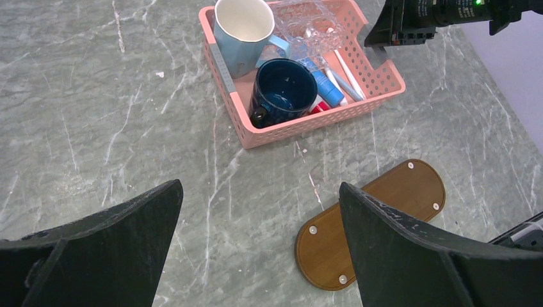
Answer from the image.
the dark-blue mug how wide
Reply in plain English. Just about 9.6 centimeters.
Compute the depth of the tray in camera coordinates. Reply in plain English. 49.4 centimeters from the camera.
